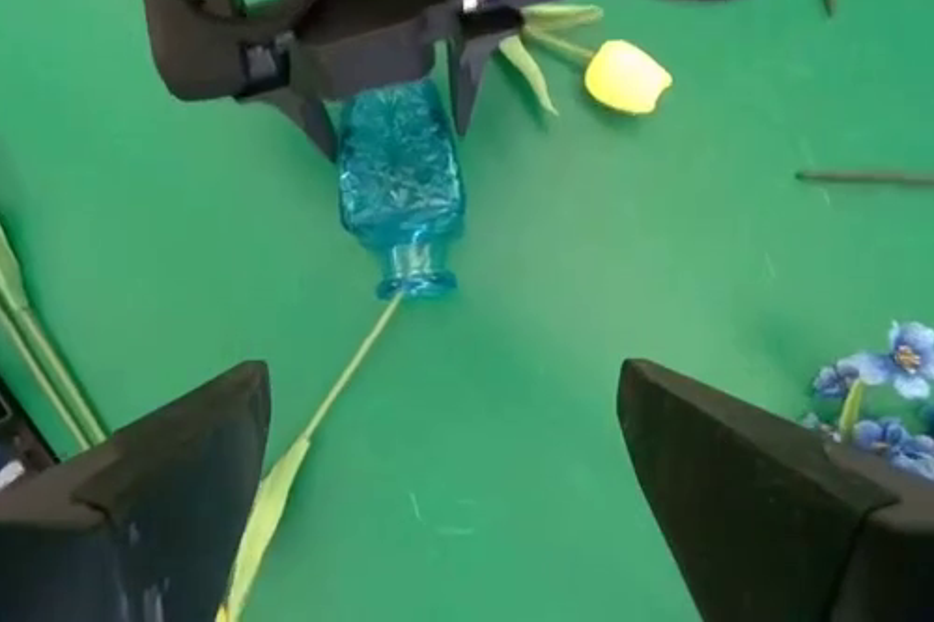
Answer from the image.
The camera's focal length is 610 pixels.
In the end effector frame, the vertical misalignment between the approach axis and the green stem near (331, 398) is 6 inches down.
The fingertips would come level with the green stem near (331, 398) after a forward move of 10 inches.
Only counting the approach direction, the vase near (400, 185) is forward of the fingertip plane by 10 inches.
Relative to the end effector, the green stem near (331, 398) falls on the left.
